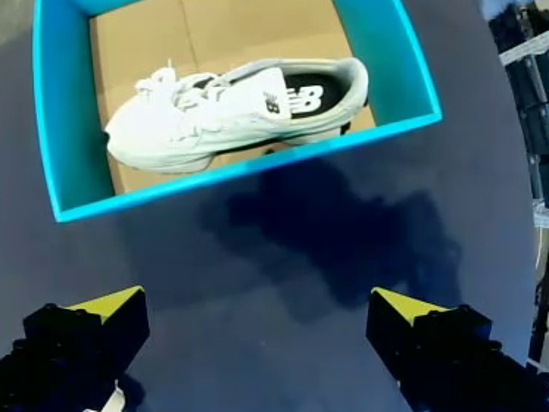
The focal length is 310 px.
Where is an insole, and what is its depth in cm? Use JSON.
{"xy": [315, 94], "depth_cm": 33.8}
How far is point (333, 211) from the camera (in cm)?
39.0
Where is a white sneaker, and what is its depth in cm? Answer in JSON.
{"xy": [171, 128], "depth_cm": 29.2}
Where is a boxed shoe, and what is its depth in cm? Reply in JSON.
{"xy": [152, 13], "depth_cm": 37.2}
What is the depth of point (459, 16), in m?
0.41
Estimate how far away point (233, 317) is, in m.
0.38
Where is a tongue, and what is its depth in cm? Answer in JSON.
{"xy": [259, 94], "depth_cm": 28.2}
